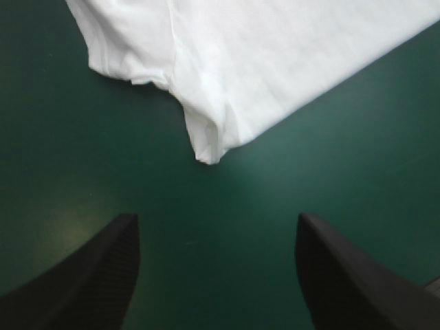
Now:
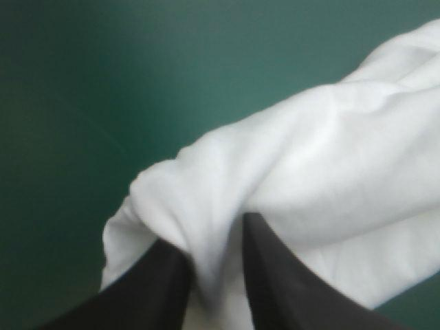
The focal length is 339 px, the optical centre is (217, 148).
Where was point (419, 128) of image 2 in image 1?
out of view
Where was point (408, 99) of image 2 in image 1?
out of view
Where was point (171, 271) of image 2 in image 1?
on the gripper
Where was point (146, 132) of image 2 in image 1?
out of view
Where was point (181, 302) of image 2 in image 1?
on the gripper
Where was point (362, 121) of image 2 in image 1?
out of view
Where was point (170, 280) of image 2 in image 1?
on the gripper
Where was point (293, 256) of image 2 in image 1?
on the gripper
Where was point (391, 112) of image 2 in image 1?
out of view
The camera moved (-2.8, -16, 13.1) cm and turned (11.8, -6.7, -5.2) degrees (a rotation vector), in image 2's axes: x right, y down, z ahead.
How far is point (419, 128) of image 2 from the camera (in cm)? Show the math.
In image 1: out of view, so can't triangulate
Depth ~ 15.6 cm
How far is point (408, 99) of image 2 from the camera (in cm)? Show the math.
In image 1: out of view, so can't triangulate
Depth ~ 16.1 cm
